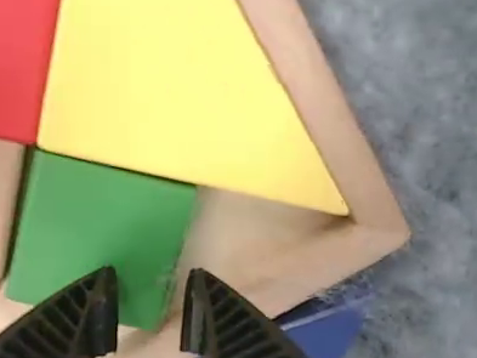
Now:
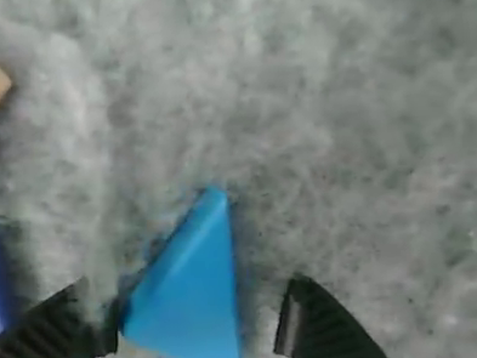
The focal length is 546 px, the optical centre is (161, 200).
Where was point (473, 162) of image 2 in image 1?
out of view
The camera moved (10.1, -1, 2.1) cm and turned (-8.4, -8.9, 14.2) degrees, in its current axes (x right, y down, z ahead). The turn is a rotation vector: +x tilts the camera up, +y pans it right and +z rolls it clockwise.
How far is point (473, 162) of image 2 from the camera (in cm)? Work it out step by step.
Match in image 1: out of view, so can't triangulate
Depth by eye: about 10.3 cm
